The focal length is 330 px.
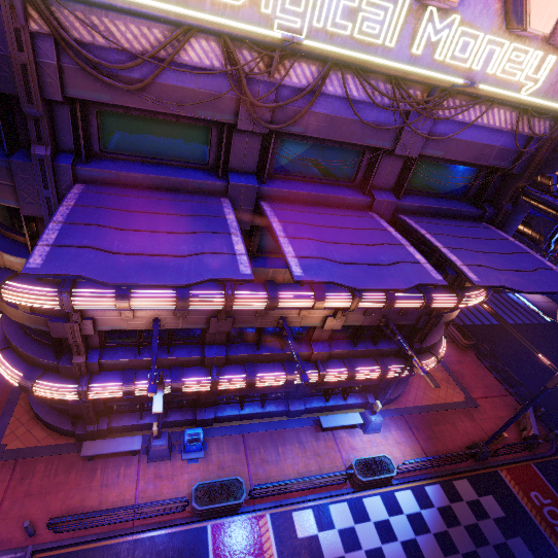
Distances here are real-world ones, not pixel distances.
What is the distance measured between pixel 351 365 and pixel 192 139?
12364 millimetres

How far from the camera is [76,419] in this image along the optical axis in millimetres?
15127

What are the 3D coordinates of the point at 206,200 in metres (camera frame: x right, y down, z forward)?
(-2.07, -2.23, 9.19)

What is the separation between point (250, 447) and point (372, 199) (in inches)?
526

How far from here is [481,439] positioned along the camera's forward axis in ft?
67.3

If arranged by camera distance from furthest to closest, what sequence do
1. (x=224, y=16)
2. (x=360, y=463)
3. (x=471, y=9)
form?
(x=360, y=463), (x=471, y=9), (x=224, y=16)

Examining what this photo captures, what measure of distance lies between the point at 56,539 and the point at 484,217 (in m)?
20.4

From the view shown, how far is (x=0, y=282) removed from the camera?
30.8 ft

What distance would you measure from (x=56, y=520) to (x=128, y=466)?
3278 millimetres

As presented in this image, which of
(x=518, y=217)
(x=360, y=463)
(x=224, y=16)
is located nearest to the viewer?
(x=224, y=16)

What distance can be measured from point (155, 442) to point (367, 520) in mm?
10373

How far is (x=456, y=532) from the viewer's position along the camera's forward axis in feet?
52.9

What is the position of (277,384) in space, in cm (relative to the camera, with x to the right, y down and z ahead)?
(-11, 484, 1527)

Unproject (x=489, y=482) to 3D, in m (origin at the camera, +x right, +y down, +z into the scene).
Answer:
(11.39, 11.03, 18.59)

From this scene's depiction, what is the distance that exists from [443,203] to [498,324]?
81.6 feet

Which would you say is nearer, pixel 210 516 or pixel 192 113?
pixel 192 113

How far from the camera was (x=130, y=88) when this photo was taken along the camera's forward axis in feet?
23.7

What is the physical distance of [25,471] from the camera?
13767 mm

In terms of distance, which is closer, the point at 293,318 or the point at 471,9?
the point at 471,9

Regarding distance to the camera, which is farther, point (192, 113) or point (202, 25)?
point (192, 113)

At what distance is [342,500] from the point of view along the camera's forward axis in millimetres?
16036

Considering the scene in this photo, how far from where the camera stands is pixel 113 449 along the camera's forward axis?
574 inches

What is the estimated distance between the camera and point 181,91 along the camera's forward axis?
7984mm
